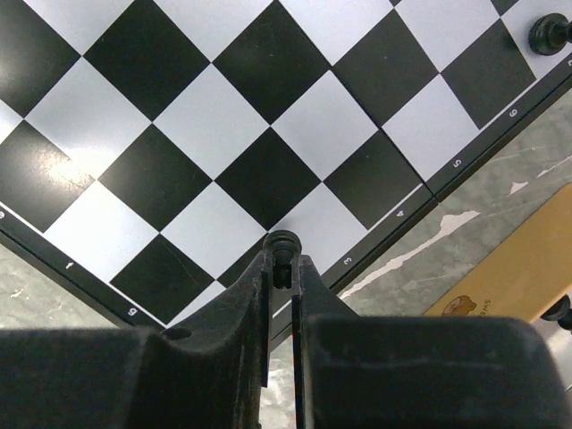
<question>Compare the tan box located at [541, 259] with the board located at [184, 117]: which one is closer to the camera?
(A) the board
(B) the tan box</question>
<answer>A</answer>
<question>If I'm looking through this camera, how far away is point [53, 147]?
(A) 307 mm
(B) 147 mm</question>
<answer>B</answer>
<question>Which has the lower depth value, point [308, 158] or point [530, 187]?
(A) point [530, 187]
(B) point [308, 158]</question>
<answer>B</answer>
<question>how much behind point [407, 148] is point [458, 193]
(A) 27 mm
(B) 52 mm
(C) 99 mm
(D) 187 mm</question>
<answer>A</answer>
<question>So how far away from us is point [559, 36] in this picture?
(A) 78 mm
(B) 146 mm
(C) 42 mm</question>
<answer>B</answer>
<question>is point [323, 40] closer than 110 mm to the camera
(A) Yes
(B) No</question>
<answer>B</answer>
